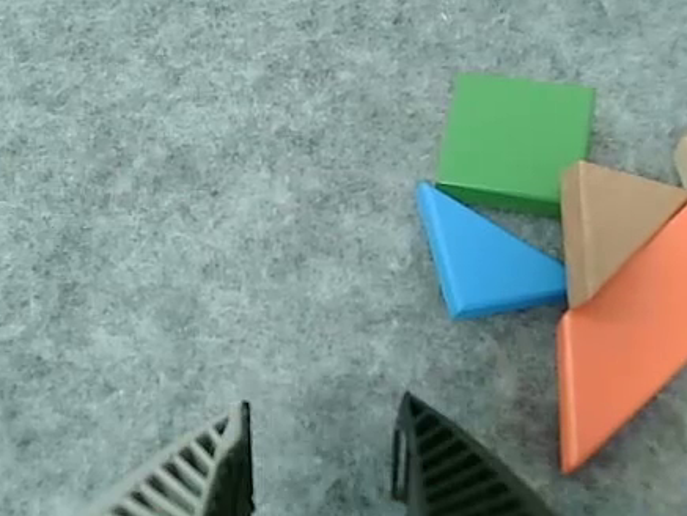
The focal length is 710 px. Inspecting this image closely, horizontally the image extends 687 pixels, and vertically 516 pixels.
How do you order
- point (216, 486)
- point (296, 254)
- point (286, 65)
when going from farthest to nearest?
point (286, 65) > point (296, 254) > point (216, 486)

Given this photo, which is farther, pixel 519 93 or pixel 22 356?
pixel 519 93

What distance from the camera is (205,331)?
15.6 cm

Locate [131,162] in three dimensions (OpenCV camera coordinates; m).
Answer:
(-0.051, -0.023, 0.173)

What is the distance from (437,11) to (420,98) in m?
0.03

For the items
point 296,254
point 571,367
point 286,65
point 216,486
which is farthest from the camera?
point 286,65

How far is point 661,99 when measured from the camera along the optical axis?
0.19 meters

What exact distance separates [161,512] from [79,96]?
0.399 ft

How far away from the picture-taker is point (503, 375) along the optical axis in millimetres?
154

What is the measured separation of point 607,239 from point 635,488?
5.1 centimetres

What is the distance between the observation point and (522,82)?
0.582 feet

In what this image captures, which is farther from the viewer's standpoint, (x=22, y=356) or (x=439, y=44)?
(x=439, y=44)

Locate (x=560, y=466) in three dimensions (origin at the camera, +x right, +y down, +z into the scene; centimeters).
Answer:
(4.4, 4.2, 14.6)

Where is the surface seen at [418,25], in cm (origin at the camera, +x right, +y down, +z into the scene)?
(2.0, -6.2, 19.6)

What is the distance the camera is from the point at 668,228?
0.510ft

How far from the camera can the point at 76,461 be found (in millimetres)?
148

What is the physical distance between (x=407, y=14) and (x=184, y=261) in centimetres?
9.3

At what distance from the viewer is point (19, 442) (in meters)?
0.15

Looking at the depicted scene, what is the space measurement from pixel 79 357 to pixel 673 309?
12.5cm

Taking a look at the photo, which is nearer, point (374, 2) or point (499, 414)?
point (499, 414)

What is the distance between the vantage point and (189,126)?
0.18m

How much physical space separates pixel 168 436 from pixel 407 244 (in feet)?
0.23

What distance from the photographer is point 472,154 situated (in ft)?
0.56
